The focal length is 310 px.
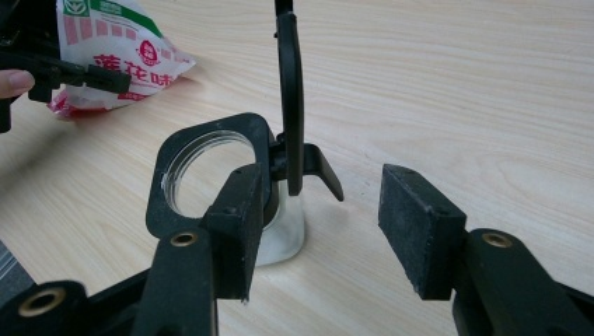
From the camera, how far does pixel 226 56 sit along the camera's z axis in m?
0.362

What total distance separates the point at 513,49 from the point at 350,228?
21.5cm

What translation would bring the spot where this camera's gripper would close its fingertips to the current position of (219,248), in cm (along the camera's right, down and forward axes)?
(-2.7, 1.3, -4.0)

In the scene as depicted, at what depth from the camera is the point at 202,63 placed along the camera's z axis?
367 millimetres

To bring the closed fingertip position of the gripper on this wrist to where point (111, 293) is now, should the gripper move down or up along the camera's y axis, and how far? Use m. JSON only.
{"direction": "down", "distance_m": 0.019}

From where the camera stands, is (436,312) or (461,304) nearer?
(461,304)

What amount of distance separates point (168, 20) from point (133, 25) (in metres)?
0.155

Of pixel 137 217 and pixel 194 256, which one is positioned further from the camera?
pixel 137 217

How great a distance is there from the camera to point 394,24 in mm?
318

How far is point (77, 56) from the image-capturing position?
0.987 feet

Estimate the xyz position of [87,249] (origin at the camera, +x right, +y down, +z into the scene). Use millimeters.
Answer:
(-186, 73, 270)

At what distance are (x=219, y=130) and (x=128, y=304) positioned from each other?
5.30 inches

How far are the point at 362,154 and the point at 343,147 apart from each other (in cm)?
1.7

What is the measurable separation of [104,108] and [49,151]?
3.15 inches

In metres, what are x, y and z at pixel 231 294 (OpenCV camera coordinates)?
(-0.016, 0.031, 0.075)

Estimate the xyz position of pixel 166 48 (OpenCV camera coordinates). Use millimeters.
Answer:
(-141, -129, 328)

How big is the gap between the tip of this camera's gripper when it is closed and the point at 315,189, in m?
0.130

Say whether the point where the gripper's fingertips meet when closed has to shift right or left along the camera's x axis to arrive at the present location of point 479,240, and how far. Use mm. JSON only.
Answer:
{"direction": "right", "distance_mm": 32}

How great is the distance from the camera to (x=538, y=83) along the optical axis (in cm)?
24.1

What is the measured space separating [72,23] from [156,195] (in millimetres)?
229

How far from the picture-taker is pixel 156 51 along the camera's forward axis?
12.82 inches

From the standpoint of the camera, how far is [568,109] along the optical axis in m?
0.224

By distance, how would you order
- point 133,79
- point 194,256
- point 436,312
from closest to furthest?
1. point 194,256
2. point 436,312
3. point 133,79

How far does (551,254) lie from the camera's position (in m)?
0.182

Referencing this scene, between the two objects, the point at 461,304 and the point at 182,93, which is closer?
the point at 461,304

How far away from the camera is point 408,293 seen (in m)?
0.190

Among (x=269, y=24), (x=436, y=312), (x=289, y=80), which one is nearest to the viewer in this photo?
(x=289, y=80)
